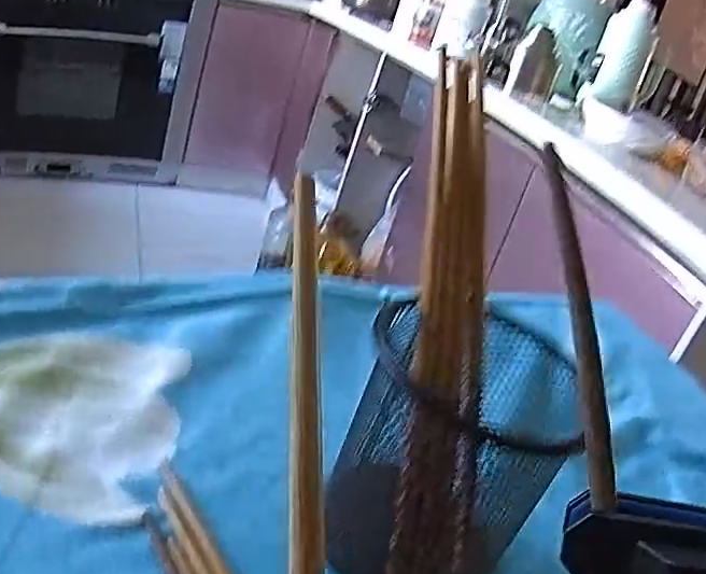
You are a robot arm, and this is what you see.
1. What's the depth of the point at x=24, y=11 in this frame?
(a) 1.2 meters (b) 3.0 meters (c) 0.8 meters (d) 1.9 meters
d
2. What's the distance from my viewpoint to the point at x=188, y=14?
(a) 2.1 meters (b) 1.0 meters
a
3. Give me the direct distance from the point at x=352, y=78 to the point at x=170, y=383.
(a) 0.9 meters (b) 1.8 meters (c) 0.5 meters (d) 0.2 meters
b
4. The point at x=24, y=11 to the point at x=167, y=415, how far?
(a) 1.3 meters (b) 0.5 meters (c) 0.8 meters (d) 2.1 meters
d
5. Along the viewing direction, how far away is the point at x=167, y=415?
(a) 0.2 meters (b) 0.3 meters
b
